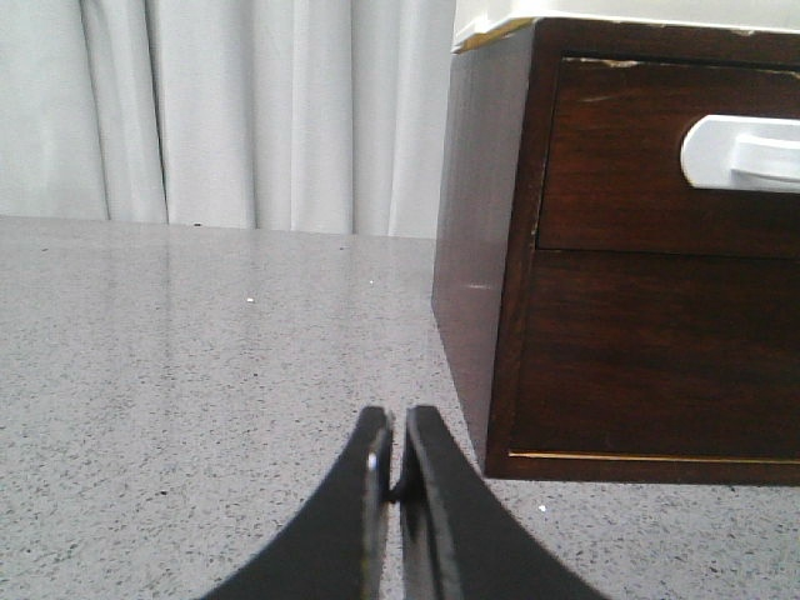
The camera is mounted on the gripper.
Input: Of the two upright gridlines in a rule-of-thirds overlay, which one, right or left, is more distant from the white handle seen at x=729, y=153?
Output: left
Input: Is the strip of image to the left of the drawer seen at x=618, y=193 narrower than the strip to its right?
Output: no
